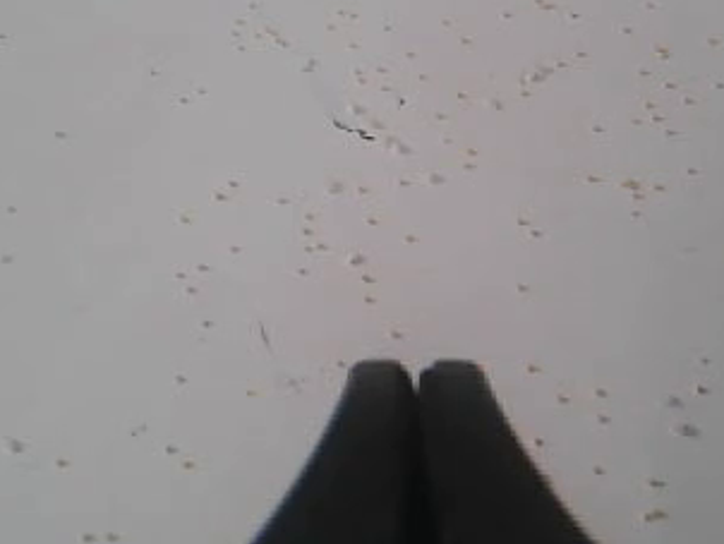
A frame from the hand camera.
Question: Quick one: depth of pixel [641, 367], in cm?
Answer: Depth: 26.7 centimetres.

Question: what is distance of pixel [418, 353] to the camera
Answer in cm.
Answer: 27.7 centimetres.

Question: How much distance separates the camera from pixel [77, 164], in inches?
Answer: About 12.9 inches.

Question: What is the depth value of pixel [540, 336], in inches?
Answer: Maybe 10.8 inches.

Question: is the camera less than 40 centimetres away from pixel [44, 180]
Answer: Yes.

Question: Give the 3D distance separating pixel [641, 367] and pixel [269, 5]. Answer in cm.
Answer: Approximately 16.8 centimetres.

